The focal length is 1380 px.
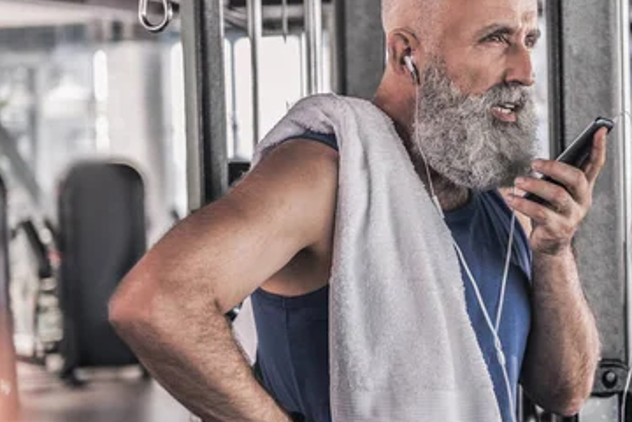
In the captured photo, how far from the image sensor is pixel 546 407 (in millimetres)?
2013

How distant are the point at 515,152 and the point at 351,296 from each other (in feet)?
1.00

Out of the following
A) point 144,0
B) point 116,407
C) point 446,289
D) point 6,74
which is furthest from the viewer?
point 6,74

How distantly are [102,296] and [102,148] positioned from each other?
21.2 feet

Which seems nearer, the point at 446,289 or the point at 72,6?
the point at 446,289

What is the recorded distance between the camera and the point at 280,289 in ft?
5.62

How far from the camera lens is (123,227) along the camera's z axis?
17.5ft

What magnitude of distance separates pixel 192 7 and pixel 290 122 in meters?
0.66

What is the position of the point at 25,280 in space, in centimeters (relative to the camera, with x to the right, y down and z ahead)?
(-212, 51, 1018)

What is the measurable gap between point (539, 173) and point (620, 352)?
23.4 inches

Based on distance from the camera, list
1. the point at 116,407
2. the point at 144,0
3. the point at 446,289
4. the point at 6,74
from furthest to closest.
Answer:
the point at 6,74, the point at 116,407, the point at 144,0, the point at 446,289

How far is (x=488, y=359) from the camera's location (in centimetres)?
175

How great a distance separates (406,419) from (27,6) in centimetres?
976

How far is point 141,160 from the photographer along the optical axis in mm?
11313

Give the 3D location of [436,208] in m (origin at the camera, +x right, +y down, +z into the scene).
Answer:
(0.15, 0.00, 1.76)

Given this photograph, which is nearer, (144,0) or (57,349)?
(144,0)

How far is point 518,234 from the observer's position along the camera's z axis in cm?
188

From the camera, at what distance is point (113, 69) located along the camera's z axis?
11.2m

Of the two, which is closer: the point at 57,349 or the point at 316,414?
the point at 316,414

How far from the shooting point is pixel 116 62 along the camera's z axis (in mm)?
11216

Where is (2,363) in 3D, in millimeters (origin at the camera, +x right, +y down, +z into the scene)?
(-986, 479, 4390)

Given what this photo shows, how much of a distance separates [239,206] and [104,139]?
32.9 feet

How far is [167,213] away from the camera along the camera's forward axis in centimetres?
1066
